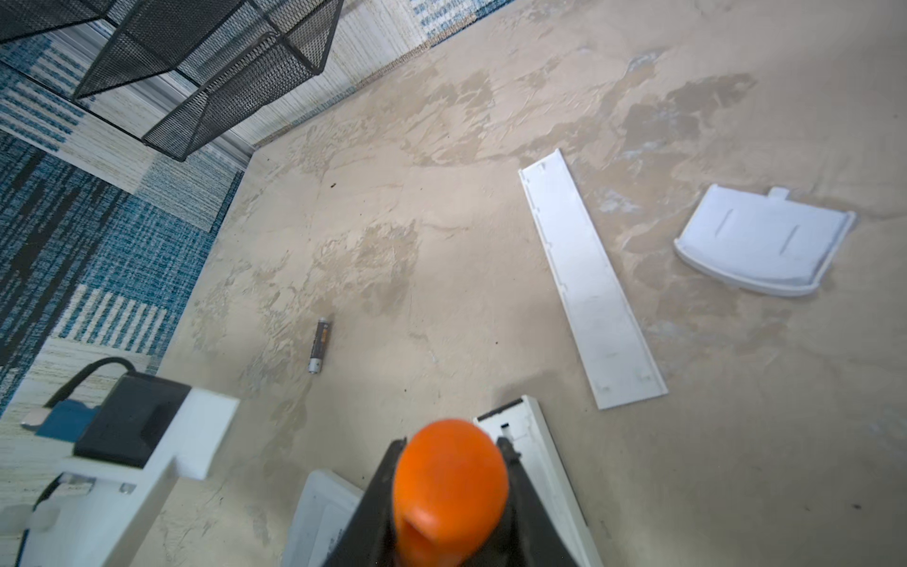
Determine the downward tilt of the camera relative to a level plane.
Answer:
Approximately 51°.
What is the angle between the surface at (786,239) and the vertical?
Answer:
Approximately 86°.
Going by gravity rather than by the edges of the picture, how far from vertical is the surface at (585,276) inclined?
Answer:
Approximately 89°.
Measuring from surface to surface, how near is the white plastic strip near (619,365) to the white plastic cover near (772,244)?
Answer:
Approximately 2.8 centimeters.
